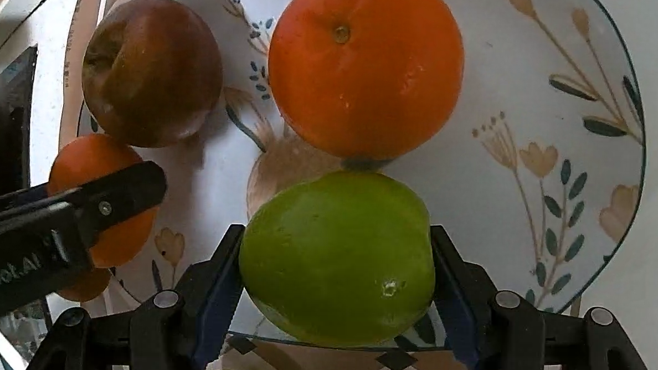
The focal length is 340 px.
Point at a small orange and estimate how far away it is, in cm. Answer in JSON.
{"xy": [366, 51], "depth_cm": 9.0}
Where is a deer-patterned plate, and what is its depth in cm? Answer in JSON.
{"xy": [535, 165], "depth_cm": 11.6}
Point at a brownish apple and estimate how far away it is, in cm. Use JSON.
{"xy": [150, 68], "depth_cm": 11.0}
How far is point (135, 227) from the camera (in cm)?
12.8
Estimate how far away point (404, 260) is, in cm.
8.1
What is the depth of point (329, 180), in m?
0.096
